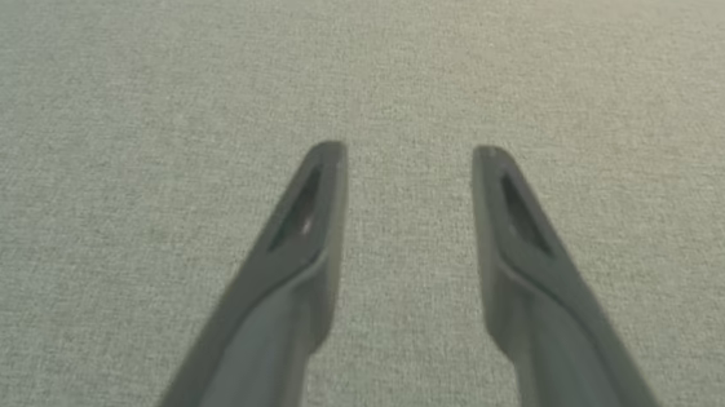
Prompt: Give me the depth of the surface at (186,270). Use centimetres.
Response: About 26.3cm

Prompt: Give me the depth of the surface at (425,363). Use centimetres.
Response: About 24.5cm

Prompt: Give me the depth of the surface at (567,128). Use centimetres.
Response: About 33.5cm

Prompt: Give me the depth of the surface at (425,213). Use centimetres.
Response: About 28.8cm

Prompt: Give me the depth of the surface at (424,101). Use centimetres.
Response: About 34.2cm

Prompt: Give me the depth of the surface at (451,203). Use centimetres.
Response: About 29.3cm

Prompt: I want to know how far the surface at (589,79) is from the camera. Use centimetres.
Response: About 36.8cm

